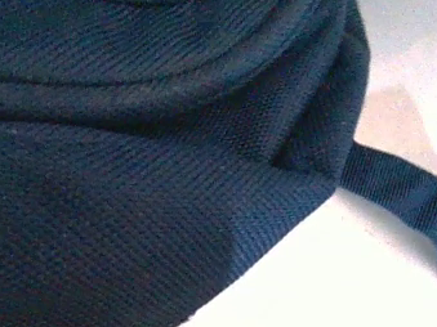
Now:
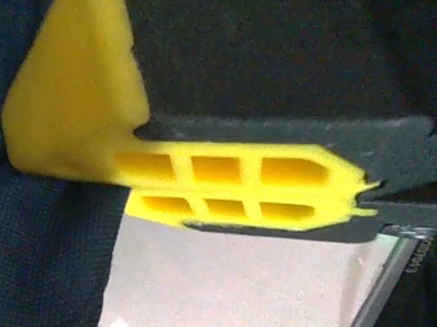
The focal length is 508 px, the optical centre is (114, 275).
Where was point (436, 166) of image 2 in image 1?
out of view
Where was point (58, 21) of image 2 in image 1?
out of view
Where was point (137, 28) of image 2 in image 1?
out of view
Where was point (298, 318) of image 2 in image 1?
out of view
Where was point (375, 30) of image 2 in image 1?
out of view
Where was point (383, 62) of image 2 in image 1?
out of view
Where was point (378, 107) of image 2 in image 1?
out of view
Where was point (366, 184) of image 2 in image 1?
out of view
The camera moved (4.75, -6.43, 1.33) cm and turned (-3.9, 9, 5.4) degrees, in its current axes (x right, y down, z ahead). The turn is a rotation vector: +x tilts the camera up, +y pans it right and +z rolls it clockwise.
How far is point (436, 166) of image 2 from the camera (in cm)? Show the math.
Same point in image 1: out of view, so can't triangulate
Estimated depth ≈ 7.1 cm
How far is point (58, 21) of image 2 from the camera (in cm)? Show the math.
Same point in image 1: out of view, so can't triangulate
Estimated depth ≈ 8.0 cm
